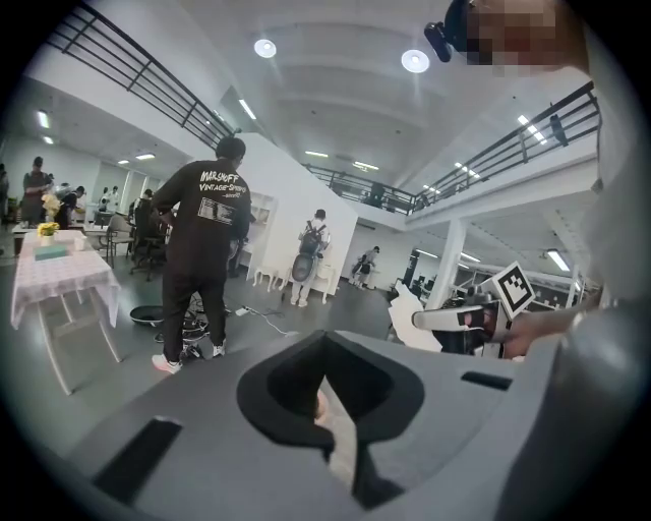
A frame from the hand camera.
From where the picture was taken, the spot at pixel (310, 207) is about 264 cm away.
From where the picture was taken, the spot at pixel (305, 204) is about 264 cm away.
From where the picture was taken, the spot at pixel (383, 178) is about 486 cm away.
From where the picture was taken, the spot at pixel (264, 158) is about 248 cm away.
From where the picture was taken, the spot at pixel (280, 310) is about 196 cm away.
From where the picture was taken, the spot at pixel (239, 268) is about 288 cm away.
